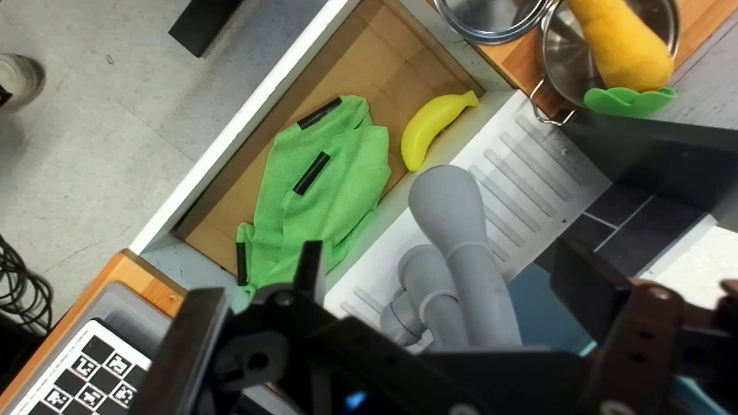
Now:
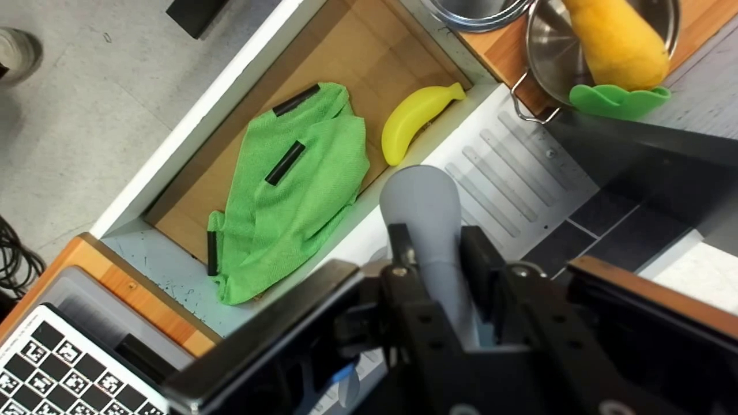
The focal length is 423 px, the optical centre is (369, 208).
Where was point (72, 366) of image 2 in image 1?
[122, 378]
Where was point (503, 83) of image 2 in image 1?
[519, 89]
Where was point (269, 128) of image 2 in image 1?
[294, 140]
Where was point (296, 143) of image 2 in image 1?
[321, 153]
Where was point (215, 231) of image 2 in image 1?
[244, 243]
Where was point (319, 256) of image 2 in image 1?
[349, 260]
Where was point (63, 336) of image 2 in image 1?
[113, 350]
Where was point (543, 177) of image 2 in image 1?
[560, 175]
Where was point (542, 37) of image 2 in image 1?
[553, 46]
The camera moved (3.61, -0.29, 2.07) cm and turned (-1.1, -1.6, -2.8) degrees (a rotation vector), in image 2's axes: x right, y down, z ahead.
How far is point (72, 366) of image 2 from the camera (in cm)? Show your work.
In image 1: (122, 378)
Lens distortion: small
Without the rotation = (122, 378) rotated by (1.1, 1.6, 2.8) degrees = (132, 354)
Disparity in x = 132 - 72 = 60 px
Pixels from centre = 132 - 369 = -237 px
Depth = (focal length * move right - pixels from centre * move ahead) / disparity = (423 * 3.61 - (-237) * 2.07) / 60 = (1527.03 - (-490.59)) / 60 = 2017.62 / 60 = 33.6 cm
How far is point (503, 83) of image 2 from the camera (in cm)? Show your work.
In image 1: (519, 89)
Lens distortion: small
Without the rotation = (519, 89) rotated by (1.1, 1.6, 2.8) degrees = (539, 87)
Disparity in x = 539 - 503 = 36 px
Pixels from centre = 539 - 369 = 170 px
Depth = (focal length * move right - pixels from centre * move ahead) / disparity = (423 * 3.61 - 170 * 2.07) / 36 = (1527.03 - 351.9) / 36 = 1175.13 / 36 = 32.6 cm
